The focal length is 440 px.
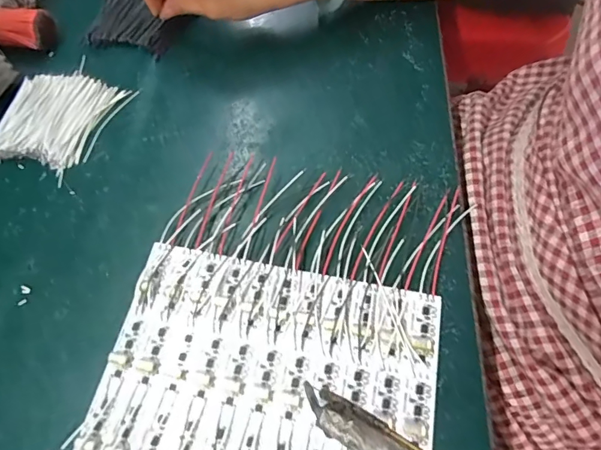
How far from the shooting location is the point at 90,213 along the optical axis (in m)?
0.334

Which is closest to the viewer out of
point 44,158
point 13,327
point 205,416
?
point 205,416

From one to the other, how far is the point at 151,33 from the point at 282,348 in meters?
0.311

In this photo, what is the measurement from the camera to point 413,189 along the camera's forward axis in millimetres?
312

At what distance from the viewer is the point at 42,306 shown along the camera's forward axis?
306 millimetres

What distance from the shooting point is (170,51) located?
0.405m

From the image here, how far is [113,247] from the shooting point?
0.321m

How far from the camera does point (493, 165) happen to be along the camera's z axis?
370 mm

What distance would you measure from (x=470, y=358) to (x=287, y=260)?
128mm

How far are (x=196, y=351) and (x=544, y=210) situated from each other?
0.840 ft

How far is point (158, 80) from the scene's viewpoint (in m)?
0.389

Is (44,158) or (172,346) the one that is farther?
(44,158)

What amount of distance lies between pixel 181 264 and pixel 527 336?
0.251 meters

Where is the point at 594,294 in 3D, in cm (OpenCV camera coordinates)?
(19.0, 4.4, 29.3)

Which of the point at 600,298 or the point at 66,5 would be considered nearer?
the point at 600,298

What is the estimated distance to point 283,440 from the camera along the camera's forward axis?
10.31 inches

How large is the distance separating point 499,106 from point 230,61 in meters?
0.264

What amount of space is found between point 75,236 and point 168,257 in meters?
0.077

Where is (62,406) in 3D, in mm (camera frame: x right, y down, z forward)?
(-142, 107, 277)

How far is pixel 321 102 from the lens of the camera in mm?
364

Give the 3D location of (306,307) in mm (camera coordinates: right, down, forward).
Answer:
(4, 52, 290)

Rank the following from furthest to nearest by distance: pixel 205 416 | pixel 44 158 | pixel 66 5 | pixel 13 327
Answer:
pixel 66 5, pixel 44 158, pixel 13 327, pixel 205 416
